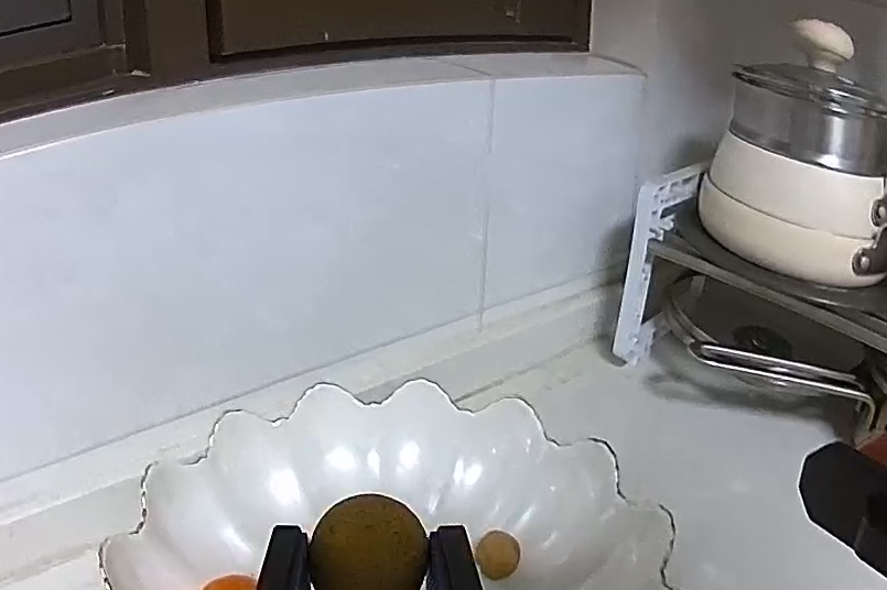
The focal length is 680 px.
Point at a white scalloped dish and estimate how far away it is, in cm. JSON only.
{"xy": [607, 506], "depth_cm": 35.5}
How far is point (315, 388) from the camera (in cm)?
42.7
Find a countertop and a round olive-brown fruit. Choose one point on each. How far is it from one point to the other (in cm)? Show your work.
Countertop: at (761, 539), depth ≈ 39.0 cm
Round olive-brown fruit: at (367, 558), depth ≈ 10.9 cm
Offset in the image plane ≈ 27.9 cm
Depth offset = 39.0 - 10.9 = 28.1 cm
Distance = sqrt(offset in the image plane^2 + depth offset^2) = sqrt(27.9^2 + 28.1^2) = 39.6 cm
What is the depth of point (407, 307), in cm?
48.6
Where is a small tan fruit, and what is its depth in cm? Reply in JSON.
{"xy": [499, 553], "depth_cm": 36.5}
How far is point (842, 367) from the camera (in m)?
0.48
